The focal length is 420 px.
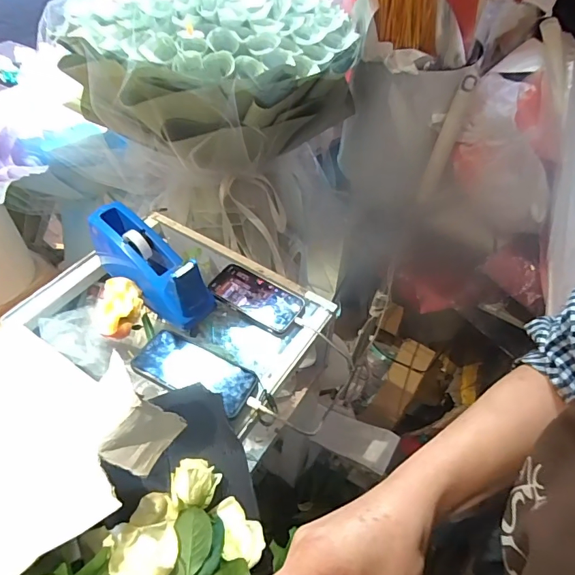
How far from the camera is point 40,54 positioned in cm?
127.0

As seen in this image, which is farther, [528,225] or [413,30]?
[528,225]

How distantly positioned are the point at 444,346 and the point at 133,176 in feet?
3.175

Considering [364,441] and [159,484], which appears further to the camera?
[364,441]

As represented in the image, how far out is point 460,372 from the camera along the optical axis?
123.7cm

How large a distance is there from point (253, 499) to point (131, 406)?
0.570ft

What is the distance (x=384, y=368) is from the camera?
117.7 cm

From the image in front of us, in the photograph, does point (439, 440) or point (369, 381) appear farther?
point (369, 381)

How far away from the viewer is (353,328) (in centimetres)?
125.4

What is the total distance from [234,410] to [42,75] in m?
1.291

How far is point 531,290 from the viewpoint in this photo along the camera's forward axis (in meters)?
0.759

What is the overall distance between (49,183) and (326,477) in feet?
3.424

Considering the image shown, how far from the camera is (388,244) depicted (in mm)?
996

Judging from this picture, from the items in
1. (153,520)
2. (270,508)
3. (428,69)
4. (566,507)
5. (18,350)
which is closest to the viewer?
(566,507)

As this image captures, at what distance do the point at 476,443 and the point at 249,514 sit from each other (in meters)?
0.269

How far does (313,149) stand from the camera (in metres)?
1.072

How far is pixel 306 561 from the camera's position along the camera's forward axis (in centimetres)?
23.9

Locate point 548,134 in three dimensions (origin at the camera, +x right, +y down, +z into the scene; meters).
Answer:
(0.461, -0.270, 0.739)

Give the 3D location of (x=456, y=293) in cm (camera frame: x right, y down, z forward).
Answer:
(34.9, 1.3, 86.5)

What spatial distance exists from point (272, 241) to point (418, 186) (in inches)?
12.82

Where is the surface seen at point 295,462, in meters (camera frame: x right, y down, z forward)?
(0.021, 0.466, 1.117)

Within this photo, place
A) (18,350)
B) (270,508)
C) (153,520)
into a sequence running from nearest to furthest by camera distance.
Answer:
1. (153,520)
2. (18,350)
3. (270,508)

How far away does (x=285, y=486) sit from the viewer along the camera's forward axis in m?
1.164
